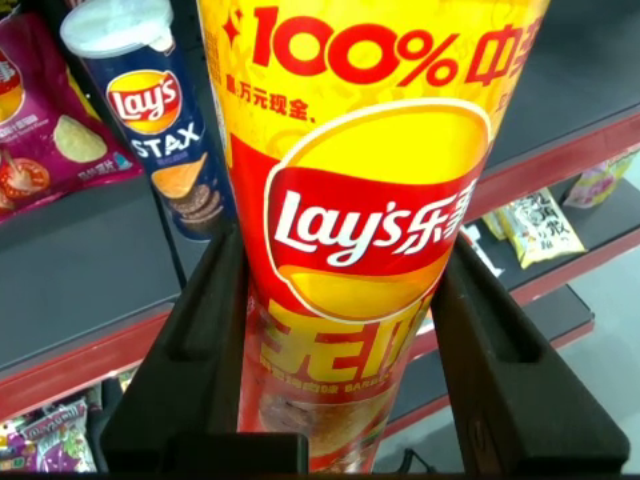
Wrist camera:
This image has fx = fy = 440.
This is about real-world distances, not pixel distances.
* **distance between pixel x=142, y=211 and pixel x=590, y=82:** 50.1 centimetres.
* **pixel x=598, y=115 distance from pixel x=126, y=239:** 49.0 centimetres.
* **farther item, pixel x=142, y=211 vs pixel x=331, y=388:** Pixel x=142, y=211.
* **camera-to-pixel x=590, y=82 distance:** 48.6 centimetres.
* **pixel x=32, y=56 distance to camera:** 39.6 centimetres.
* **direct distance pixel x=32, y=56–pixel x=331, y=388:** 44.9 centimetres.
